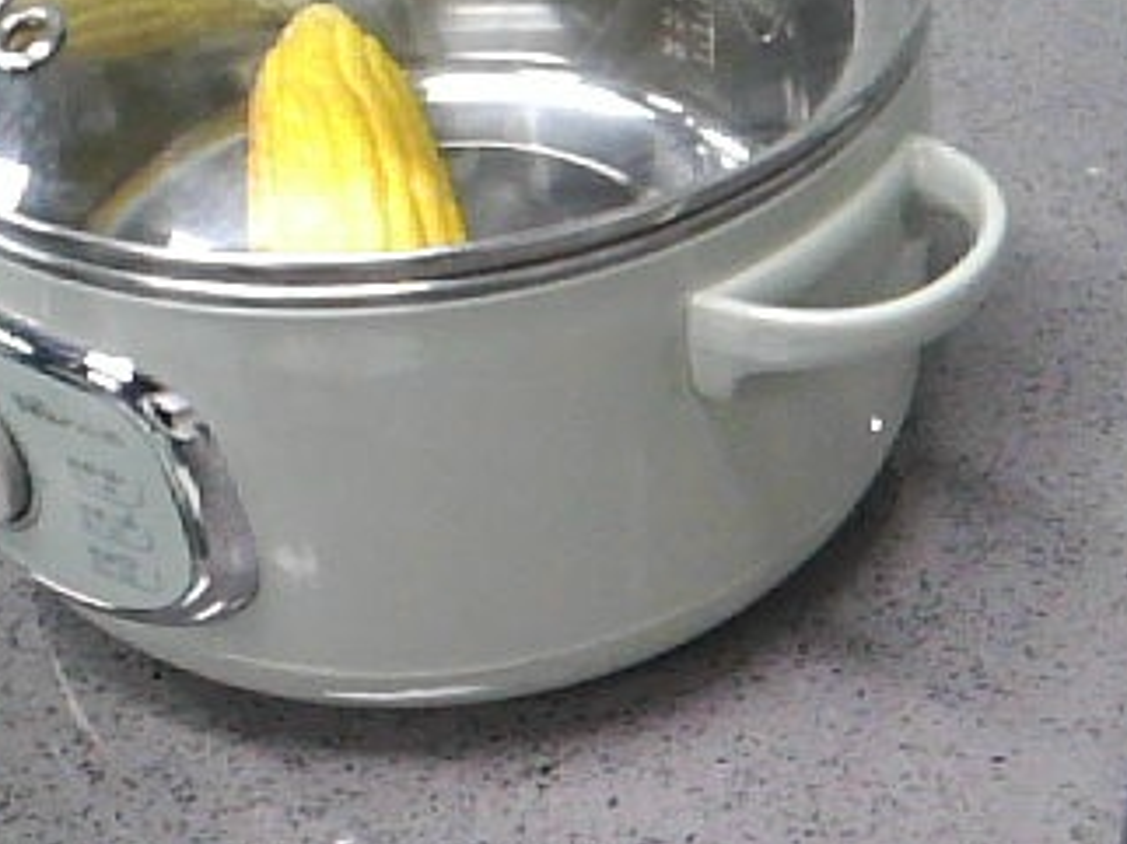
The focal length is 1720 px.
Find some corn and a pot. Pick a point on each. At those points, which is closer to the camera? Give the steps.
Corn: at (344, 162), depth ~ 40.5 cm
Pot: at (491, 464), depth ~ 33.1 cm
Depths: 33.1 < 40.5
Closer: pot
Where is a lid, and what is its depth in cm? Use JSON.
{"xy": [110, 8], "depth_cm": 40.5}
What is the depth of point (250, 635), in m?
0.359
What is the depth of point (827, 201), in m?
0.337
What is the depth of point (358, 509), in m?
0.333
